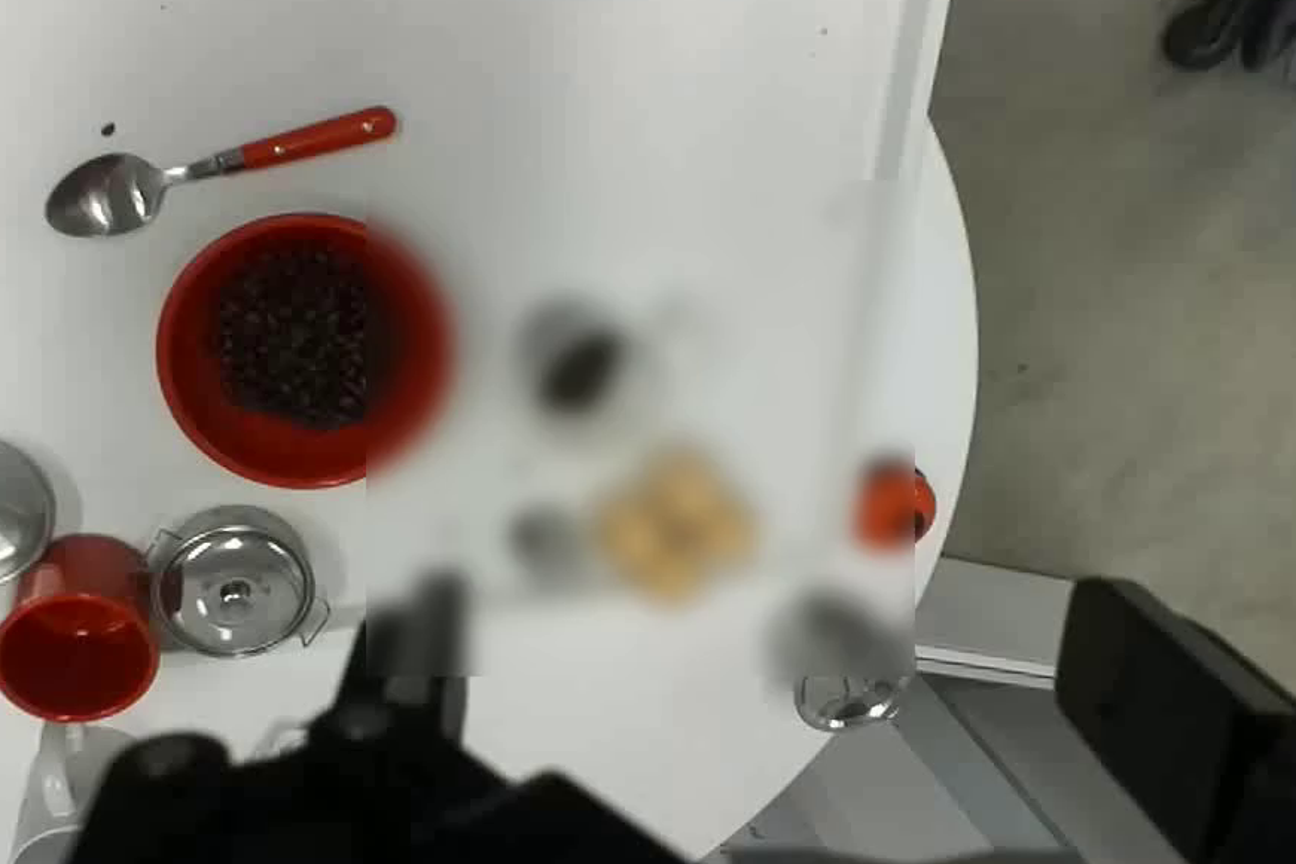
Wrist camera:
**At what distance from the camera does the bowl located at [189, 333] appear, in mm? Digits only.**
626

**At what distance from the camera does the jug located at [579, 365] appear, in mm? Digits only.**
714

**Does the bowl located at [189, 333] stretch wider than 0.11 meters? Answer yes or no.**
Yes

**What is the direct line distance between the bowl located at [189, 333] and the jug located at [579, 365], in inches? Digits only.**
9.6

